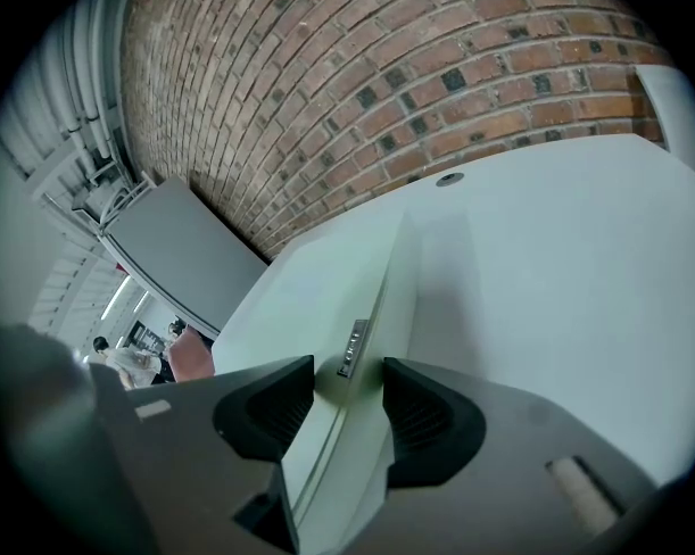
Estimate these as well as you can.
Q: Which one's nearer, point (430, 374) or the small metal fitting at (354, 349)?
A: Checking point (430, 374) against the small metal fitting at (354, 349), the one with less depth is point (430, 374).
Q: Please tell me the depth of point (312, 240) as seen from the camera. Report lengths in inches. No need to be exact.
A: The depth of point (312, 240) is 23 in.
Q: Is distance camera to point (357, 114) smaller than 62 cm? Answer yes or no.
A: yes
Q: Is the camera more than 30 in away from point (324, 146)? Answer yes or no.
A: no
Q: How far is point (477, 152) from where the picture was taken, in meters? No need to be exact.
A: Point (477, 152) sits 0.28 m from the camera.
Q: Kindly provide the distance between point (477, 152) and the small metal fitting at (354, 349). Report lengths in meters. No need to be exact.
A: Point (477, 152) and the small metal fitting at (354, 349) are 0.47 m apart.
